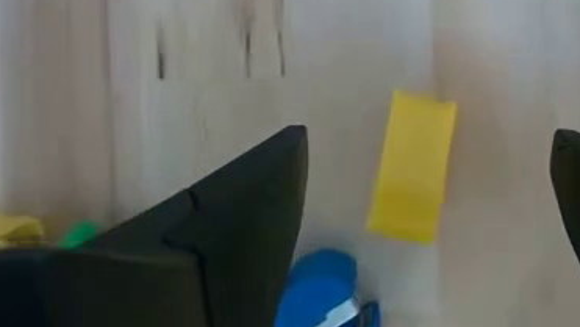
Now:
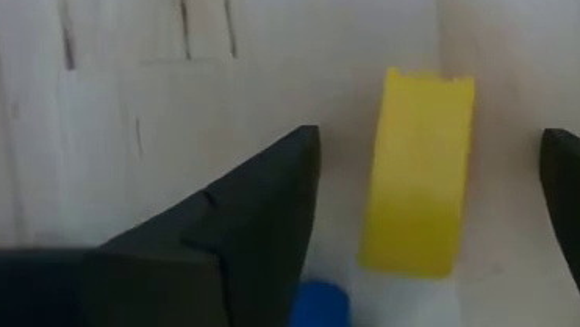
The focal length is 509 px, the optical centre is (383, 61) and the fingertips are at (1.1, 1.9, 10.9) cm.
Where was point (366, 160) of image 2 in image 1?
[376, 157]
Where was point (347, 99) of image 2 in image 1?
[364, 110]
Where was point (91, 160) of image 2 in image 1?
[169, 145]
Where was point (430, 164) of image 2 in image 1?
[422, 163]
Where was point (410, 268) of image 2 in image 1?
[403, 236]
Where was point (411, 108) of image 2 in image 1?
[410, 118]
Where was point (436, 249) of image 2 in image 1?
[423, 223]
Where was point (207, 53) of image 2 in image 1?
[262, 72]
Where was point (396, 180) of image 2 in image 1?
[396, 173]
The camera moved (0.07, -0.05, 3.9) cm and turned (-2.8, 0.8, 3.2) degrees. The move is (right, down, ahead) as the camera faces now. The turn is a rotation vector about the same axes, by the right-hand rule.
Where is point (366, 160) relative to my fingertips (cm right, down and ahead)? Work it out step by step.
Match in image 1: (376, 157)
Lens distortion: small
Without the rotation = (376, 157) rotated by (2.8, -0.8, -3.2) degrees = (374, 132)
Shift in y = 132 − 160 = -28 px
Pixels from centre = 132 − 61 = 71 px
Depth = (focal length × move down − pixels from centre × move ahead) ÷ shift = (509 × (-0.05) − 71 × 3.9) ÷ (-28) = (-25.45 − 276.9) ÷ (-28) = -302.35 ÷ (-28) = 10.8 cm
Right of the camera = (x − centre x) × depth ÷ focal length = (366 − 383) × 10.8 ÷ 509 = -0.4 cm
Down from the camera = (y − centre y) × depth ÷ focal length = (160 − 61) × 10.8 ÷ 509 = 2.1 cm
Offset = (right, down, depth) − fingertips = (-0.4, 2.1, 10.8) − (1.1, 1.9, 10.9) = (-1.5, 0.2, -0.1) cm
Between the fingers? yes
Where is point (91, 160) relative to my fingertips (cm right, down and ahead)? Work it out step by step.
Match in image 1: (169, 145)
Lens distortion: small
Without the rotation = (169, 145) rotated by (2.8, -0.8, -3.2) degrees = (167, 132)
Shift in x = 167 − 91 = 76 px
Pixels from centre = 167 − 383 = -216 px
Depth = (focal length × move right − pixels from centre × move ahead) ÷ shift = (509 × 0.07 − (-216) × 3.9) ÷ 76 = (35.63 − (-842.4)) ÷ 76 = 878.03 ÷ 76 = 11.6 cm
Right of the camera = (x − centre x) × depth ÷ focal length = (91 − 383) × 11.6 ÷ 509 = -6.7 cm
Down from the camera = (y − centre y) × depth ÷ focal length = (160 − 61) × 11.6 ÷ 509 = 2.3 cm
Offset = (right, down, depth) − fingertips = (-6.7, 2.3, 11.6) − (1.1, 1.9, 10.9) = (-7.8, 0.4, 0.7) cm
Between the fingers? no
